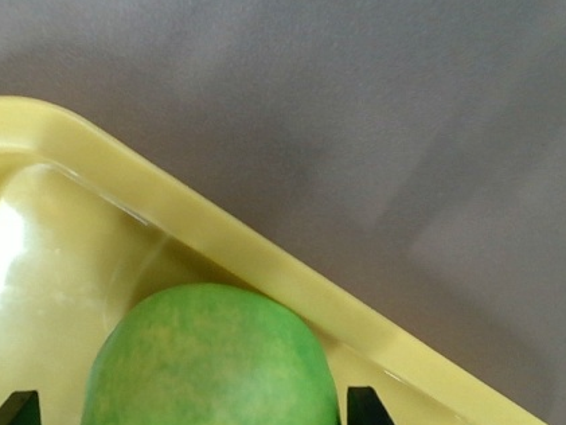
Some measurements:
Q1. What depth would a depth sensor at the camera report for the green apple located at column 200, row 410? Answer in a sentence.
A1. The green apple located at column 200, row 410 has a depth from the camera of 0.125 m.

Q2. What's the straight distance from point column 49, row 303 over to point column 553, row 59? Answer in a sentence.
A2. The vector from point column 49, row 303 to point column 553, row 59 has a length of 0.190 m.

Q3. Compute the norm of the vector from point column 184, row 148 to the green apple located at column 200, row 410. Answer in a sentence.
A3. Between point column 184, row 148 and the green apple located at column 200, row 410, the distance is 0.083 m.

